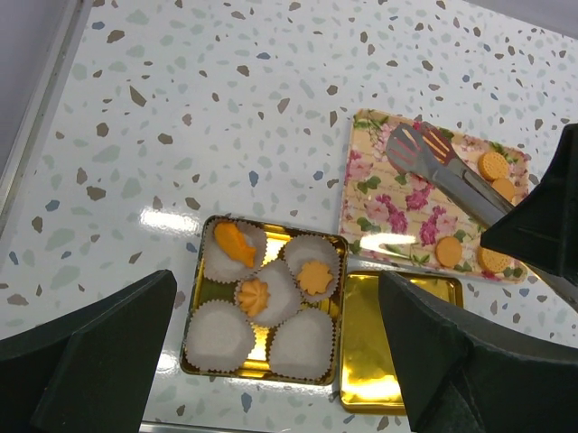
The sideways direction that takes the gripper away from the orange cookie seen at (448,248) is left.
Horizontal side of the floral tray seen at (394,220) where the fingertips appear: left
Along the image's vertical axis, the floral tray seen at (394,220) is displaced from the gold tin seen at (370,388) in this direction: up.
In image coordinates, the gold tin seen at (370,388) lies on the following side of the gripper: right.
